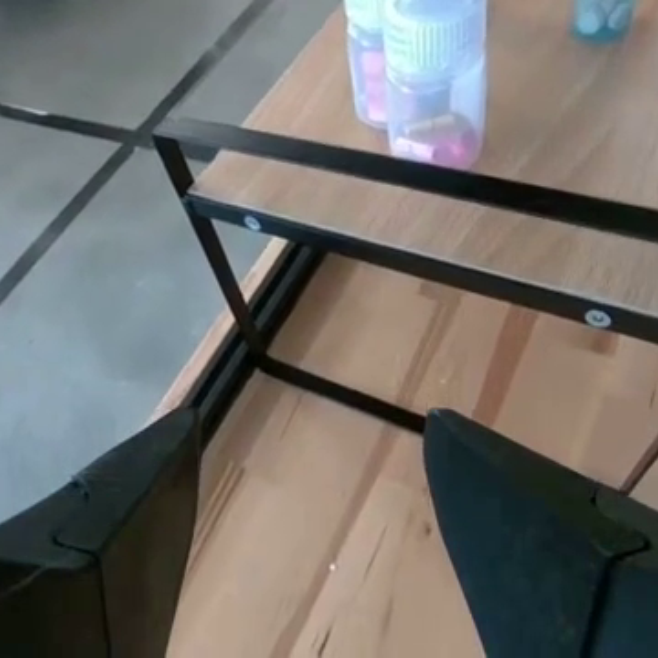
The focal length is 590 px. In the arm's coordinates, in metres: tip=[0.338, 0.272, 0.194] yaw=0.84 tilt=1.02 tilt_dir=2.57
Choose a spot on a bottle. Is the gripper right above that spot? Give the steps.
Bottle: pixel (435, 28)
Where the gripper would land: (407, 640)
Offset right in the picture: about 0.044 m
Offset up in the picture: about 0.140 m
Picture right, in the arm's axes = (cos(yaw), sin(yaw)) = (cos(0.84), sin(0.84)) = (0.667, 0.745)
Picture up, in the arm's axes = (-sin(yaw), cos(yaw)) = (-0.745, 0.667)
Move = offset right * picture right + offset up * picture up = 0.044 * (0.667, 0.745) + 0.140 * (-0.745, 0.667) = (-0.075, 0.126) m
Goal = tip + move = (0.338, 0.272) + (-0.075, 0.126) = (0.263, 0.398) m
Distance to move = sqrt((-0.075)^2 + 0.126^2) = 0.147 m
Lined up (within 0.02 m)? 0.147 >= 0.02, so no
